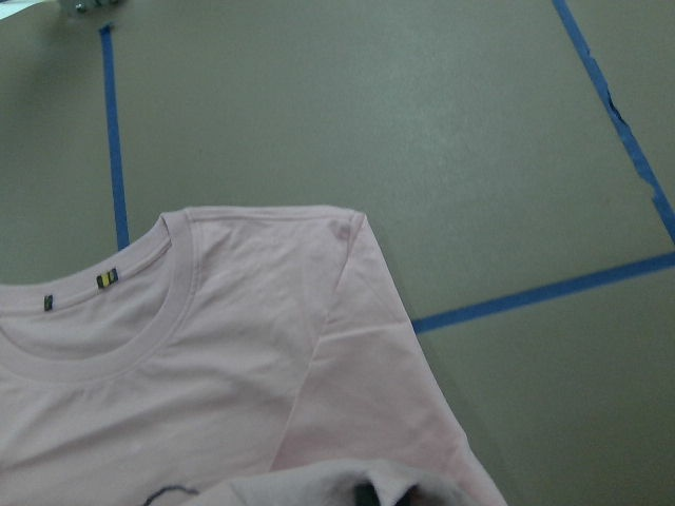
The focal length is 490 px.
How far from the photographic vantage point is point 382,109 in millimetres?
403

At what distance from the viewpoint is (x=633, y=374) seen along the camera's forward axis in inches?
12.39

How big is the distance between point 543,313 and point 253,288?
0.679ft

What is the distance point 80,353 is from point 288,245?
173mm

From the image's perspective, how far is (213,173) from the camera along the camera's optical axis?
40.2 centimetres

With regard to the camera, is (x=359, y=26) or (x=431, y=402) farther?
(x=359, y=26)

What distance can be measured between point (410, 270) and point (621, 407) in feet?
0.53

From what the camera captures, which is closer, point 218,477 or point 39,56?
point 218,477

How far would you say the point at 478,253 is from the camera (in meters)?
0.35

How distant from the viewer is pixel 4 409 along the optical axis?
354 millimetres

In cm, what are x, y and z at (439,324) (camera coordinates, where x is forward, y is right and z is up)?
(34.0, 7.0, -5.1)

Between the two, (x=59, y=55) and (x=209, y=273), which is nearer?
(x=209, y=273)

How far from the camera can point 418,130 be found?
393mm

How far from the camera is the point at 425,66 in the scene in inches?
16.20

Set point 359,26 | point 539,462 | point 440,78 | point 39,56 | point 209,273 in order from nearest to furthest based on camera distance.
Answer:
point 539,462
point 209,273
point 440,78
point 359,26
point 39,56

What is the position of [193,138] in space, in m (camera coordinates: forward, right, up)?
(0.416, -0.124, 0.096)

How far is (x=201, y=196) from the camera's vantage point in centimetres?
39.6

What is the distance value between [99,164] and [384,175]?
0.799 feet

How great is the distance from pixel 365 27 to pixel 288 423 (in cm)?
33.6

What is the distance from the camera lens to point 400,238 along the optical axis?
1.196 ft

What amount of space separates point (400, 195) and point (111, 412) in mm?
263

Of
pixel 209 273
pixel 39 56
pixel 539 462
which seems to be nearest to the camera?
pixel 539 462

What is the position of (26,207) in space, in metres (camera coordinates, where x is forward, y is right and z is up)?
(0.412, -0.264, 0.038)
